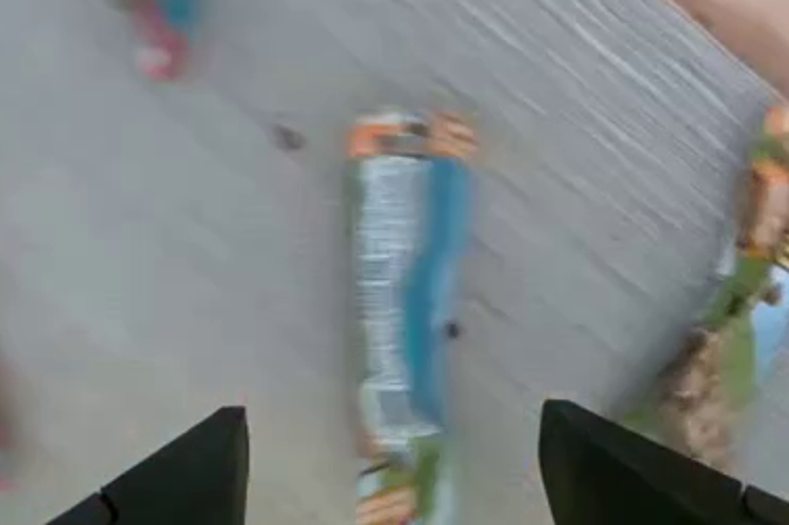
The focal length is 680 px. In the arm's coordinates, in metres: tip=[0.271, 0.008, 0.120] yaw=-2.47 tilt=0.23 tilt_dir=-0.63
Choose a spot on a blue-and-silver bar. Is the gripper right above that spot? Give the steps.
Blue-and-silver bar: at (400, 350)
Spot straight below the gripper: (381, 321)
Error right in the image ≈ 0.007 m
Error up in the image ≈ -0.009 m
Image right, in the arm's axes = (cos(yaw), sin(yaw)) = (cos(-2.47), sin(-2.47)) = (-0.783, -0.622)
Image up, in the arm's axes = (-sin(yaw), cos(yaw)) = (0.622, -0.783)
Move = error right × image right + error up × image up = 0.007 × (-0.783, -0.622) + (-0.009) × (0.622, -0.783) = (-0.011, 0.003) m
New position = tip + move = (0.271, 0.008) + (-0.011, 0.003) = (0.260, 0.011) m
Length of the move = √((-0.011)² + 0.003²) = 0.011 m
Lined up (within 0.02 m)? 0.011 < 0.02, so yes
